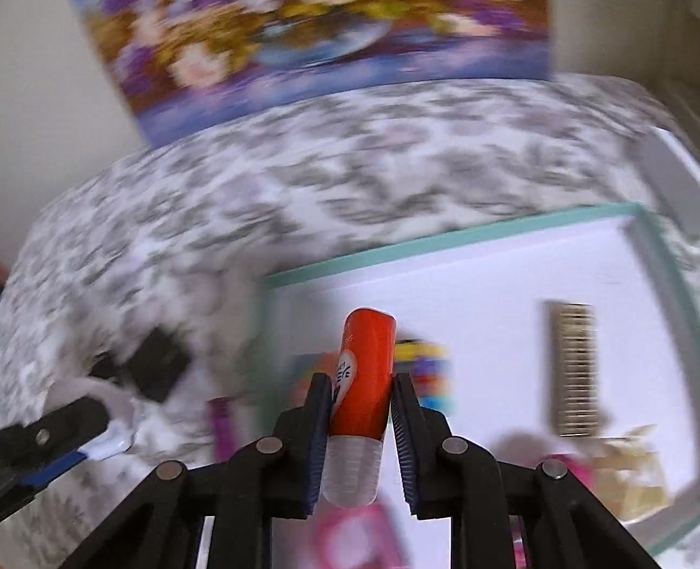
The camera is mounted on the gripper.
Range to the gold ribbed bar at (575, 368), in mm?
Roughly 152 mm.
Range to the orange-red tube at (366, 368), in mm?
Roughly 111 mm.
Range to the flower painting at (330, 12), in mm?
Roughly 277 mm.
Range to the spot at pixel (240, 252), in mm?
Roughly 270 mm.
